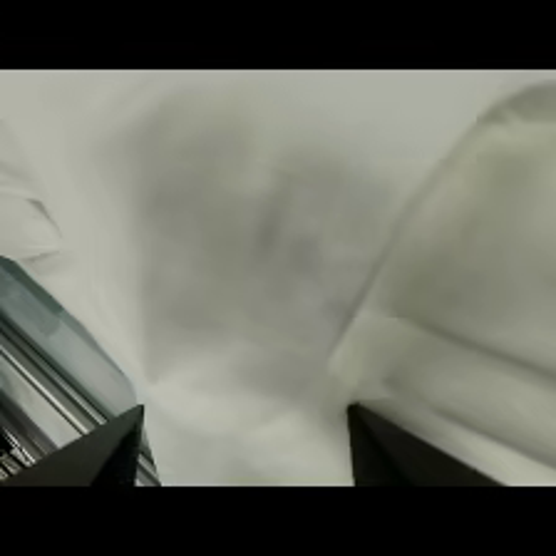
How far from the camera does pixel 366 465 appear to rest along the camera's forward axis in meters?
0.18

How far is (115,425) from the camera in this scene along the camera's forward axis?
17.2cm

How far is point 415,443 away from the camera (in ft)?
0.52

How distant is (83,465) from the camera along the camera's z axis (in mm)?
142

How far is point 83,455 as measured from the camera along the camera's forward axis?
148 mm

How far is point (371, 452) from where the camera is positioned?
0.17 meters

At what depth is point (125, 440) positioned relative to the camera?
168 mm
